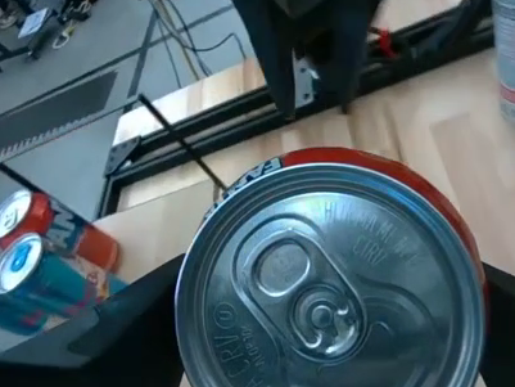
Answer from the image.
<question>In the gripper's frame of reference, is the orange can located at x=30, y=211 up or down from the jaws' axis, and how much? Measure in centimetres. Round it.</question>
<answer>9 centimetres down</answer>
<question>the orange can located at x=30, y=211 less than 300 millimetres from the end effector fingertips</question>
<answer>no</answer>
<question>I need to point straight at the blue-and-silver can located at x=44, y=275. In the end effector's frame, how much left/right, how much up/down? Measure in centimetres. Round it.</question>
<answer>20 centimetres left, 11 centimetres down</answer>
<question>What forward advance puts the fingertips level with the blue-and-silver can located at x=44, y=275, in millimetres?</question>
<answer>around 189 millimetres</answer>
